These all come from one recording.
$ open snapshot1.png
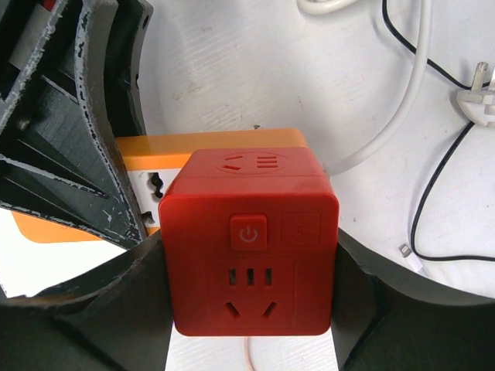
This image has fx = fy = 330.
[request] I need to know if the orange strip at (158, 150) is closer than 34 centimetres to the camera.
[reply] yes
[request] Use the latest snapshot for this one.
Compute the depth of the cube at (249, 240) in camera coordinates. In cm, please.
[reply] 10.1
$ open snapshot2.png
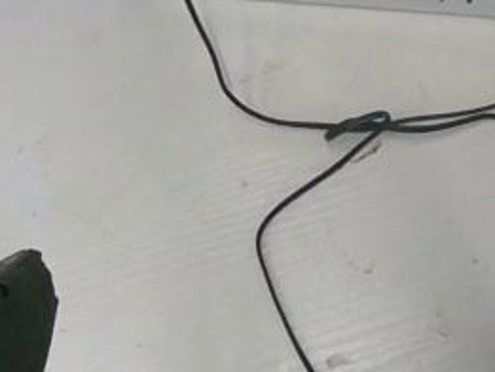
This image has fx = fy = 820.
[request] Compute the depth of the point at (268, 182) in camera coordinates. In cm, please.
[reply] 38.9
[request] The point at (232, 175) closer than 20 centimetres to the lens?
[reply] no
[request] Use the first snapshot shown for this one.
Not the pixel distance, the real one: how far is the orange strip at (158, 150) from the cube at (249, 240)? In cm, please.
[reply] 7.1
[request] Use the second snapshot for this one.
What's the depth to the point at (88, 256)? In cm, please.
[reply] 39.4
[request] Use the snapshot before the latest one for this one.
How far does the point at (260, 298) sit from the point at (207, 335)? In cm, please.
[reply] 2.5
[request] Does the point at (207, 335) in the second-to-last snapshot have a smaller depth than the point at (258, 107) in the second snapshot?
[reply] yes
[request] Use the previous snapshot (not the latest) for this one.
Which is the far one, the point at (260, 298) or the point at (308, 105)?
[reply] point at (308, 105)
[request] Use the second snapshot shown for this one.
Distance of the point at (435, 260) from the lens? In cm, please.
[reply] 36.2
